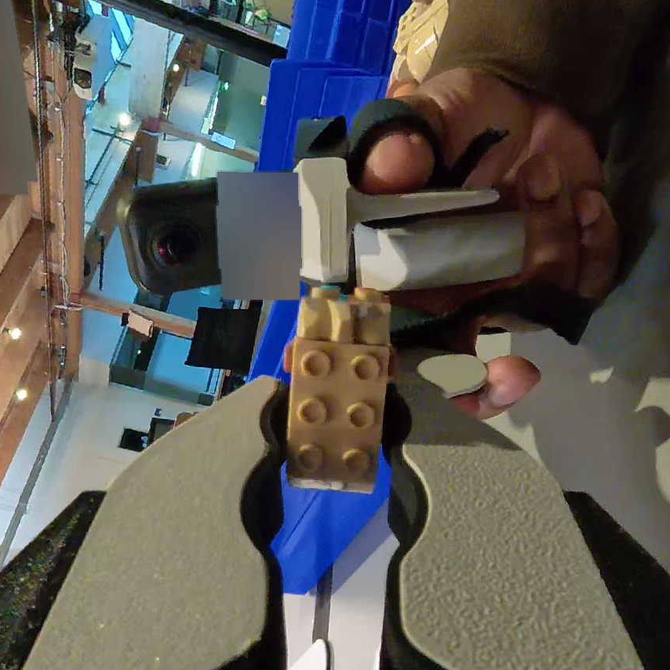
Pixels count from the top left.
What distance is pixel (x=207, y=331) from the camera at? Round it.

350 centimeters

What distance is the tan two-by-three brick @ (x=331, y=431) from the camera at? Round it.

11 centimeters

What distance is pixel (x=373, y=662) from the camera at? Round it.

38 centimeters

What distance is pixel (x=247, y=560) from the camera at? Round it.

8 centimeters

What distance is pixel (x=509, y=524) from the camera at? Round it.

9 centimeters

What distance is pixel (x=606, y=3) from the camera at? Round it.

26 centimeters

